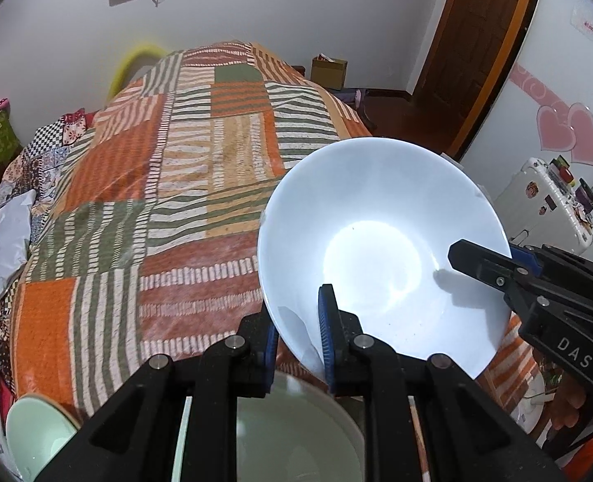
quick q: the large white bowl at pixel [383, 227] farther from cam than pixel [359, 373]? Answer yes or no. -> Yes.
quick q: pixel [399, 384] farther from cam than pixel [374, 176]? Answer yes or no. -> No.
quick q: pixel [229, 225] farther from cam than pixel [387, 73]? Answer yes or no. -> No.
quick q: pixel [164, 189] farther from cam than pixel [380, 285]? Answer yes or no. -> Yes.
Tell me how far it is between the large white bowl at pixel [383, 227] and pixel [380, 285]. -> Approx. 0.040 m.
